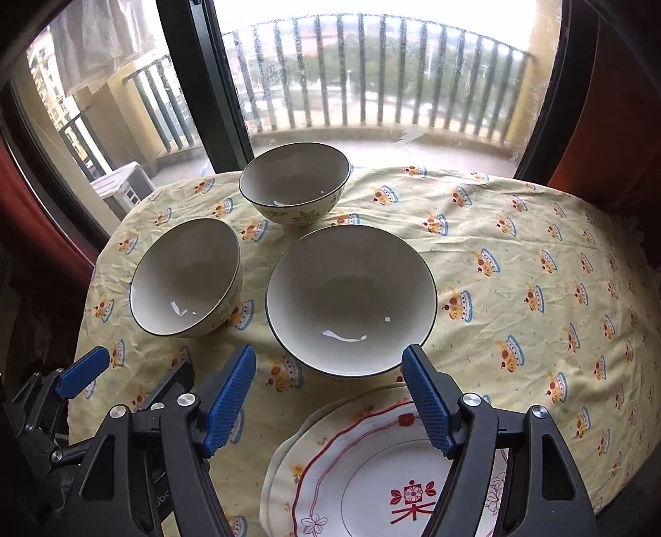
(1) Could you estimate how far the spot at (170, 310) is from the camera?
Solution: 230 mm
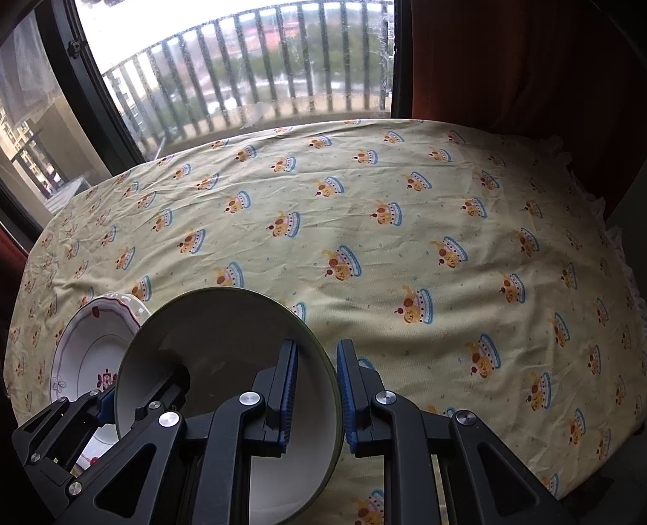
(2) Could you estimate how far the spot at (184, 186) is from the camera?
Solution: 355 mm
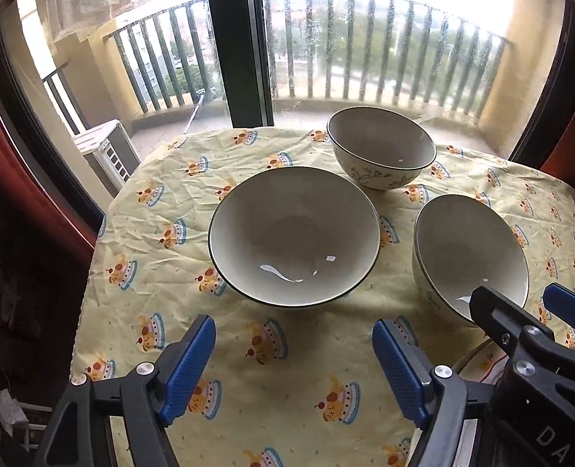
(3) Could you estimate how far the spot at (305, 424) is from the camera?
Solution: 157 mm
